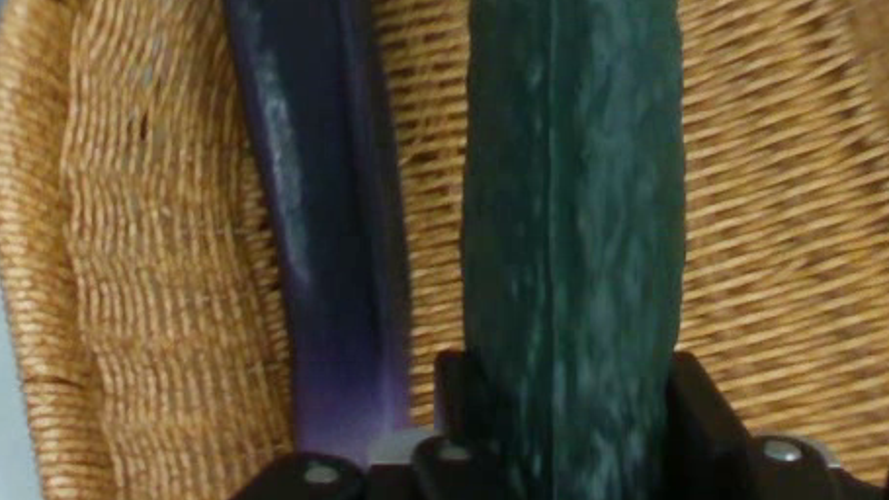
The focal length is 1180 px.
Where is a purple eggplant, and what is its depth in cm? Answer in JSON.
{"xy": [325, 225], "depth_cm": 29.6}
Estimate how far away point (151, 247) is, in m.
0.32
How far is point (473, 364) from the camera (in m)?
0.16
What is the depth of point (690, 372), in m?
0.16
